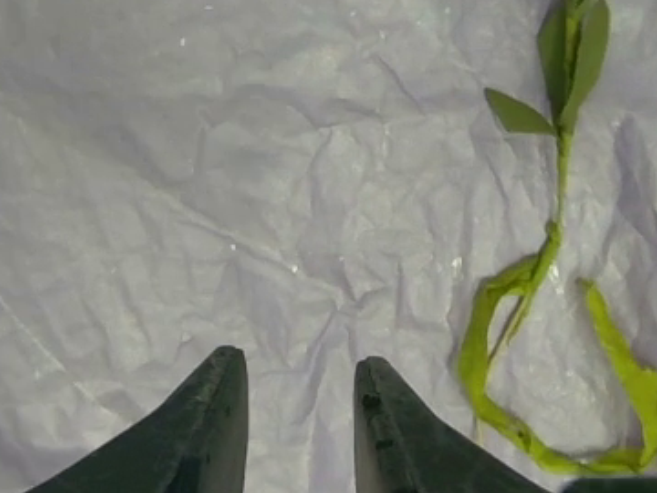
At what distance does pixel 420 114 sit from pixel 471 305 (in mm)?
68

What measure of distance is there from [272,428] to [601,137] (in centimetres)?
13.8

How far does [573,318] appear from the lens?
0.280m

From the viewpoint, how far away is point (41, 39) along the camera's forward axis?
19.4cm

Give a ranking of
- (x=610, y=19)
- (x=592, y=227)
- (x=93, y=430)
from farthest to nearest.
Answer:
(x=592, y=227), (x=610, y=19), (x=93, y=430)

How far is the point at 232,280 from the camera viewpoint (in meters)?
0.227

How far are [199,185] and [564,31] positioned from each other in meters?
0.117

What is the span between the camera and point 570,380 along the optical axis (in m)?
0.290

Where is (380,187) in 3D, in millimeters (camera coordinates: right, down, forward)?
(15, -17, 236)

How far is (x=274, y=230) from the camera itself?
228mm

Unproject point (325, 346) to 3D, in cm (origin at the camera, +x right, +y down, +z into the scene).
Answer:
(-0.1, 3.1, 24.5)

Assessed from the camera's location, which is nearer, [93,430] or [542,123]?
[93,430]

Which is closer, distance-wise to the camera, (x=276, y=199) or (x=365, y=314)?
(x=276, y=199)

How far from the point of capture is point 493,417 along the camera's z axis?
0.279 m

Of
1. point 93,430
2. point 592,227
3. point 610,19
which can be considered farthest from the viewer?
point 592,227

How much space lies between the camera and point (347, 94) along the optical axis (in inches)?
8.85

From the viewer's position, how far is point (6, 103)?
19.5 centimetres

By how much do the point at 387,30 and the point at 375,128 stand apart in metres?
0.028

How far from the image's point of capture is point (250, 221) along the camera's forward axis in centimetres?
22.5

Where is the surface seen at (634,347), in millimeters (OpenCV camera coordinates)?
(107, 36, 277)

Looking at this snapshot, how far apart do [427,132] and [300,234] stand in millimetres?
49

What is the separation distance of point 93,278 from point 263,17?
0.273 feet
